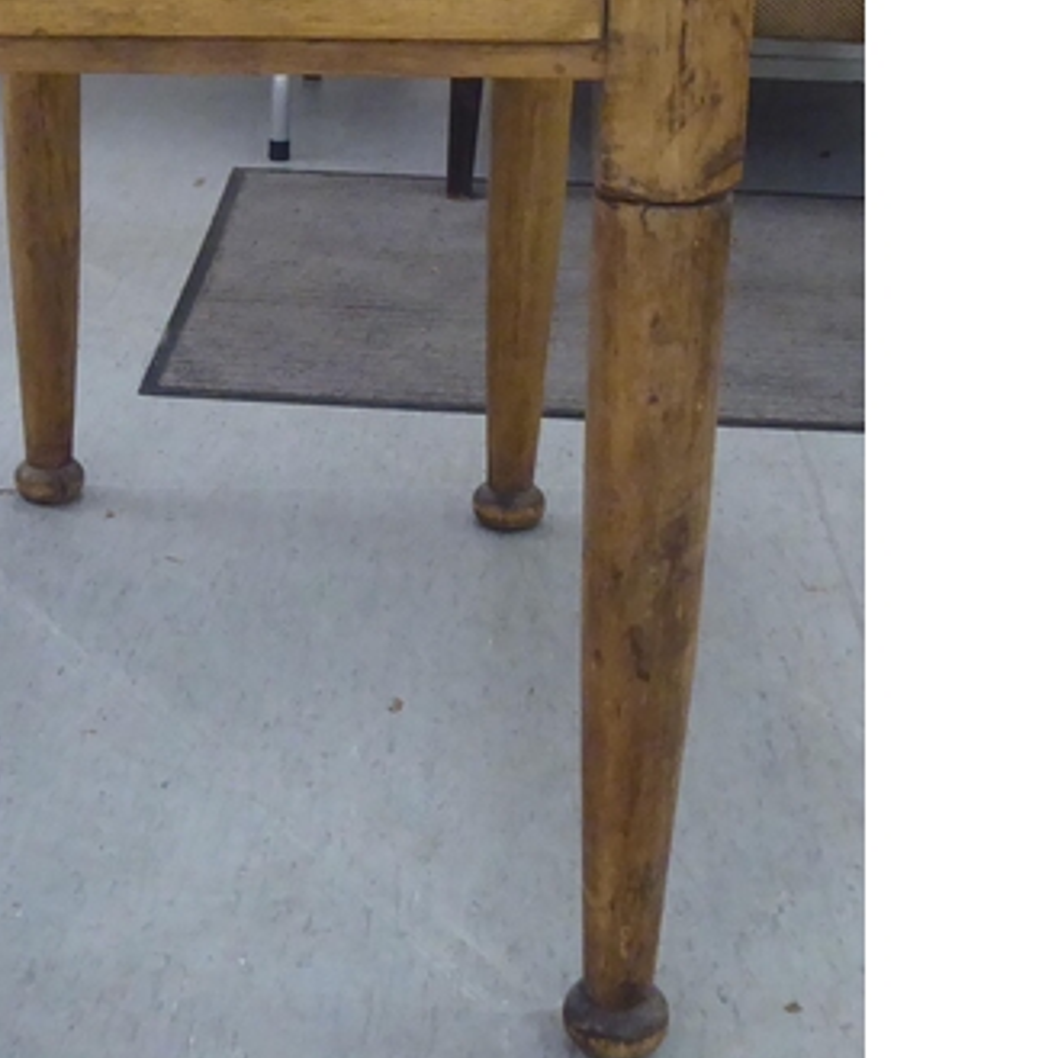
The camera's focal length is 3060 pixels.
<question>The grey doormat at pixel (426, 287) closer than the wooden table leg at pixel (660, 368)?</question>
<answer>No</answer>
<question>Tell me whether the surface at (336, 387) is closer to the camera than the surface at (438, 551).</question>
<answer>No</answer>
<question>What's the camera depth reading for the surface at (188, 27)? Reply in plain English.</question>
<answer>Looks like 1.70 m.</answer>
<question>If you measured straight from the wooden table leg at pixel (660, 368) to the grey doormat at pixel (426, 287) with a ruler, what would you get? Reply in plain English.</question>
<answer>About 1.50 m, straight-line.</answer>
<question>how far apart the surface at (348, 615) and the surface at (188, 27)
Reply in plain English.</question>
<answer>It comes to 0.82 m.</answer>
<question>Work out how far the surface at (348, 615) is from the camera's viewpoint. Reply in plain English.</question>
<answer>Depth: 2.42 m.</answer>
<question>Roughly how far is the surface at (336, 387) from the surface at (438, 551) in the actual scene? Reply in plain English.</question>
<answer>Around 0.42 m, point to point.</answer>
